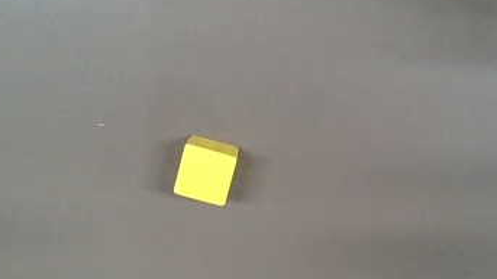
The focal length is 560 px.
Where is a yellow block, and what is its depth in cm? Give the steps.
Location: (207, 159)
Endpoints: (198, 200), (214, 140)
Size in pixels = √((214 - 198)² + (200 - 140)²) = 62 px
True size ≈ 5.8 cm
Depth = focal length × true size / size in pixels = 560 × 5.8 / 62 = 52.4 cm
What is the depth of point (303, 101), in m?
0.551
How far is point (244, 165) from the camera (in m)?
0.564
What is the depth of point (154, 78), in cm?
54.6
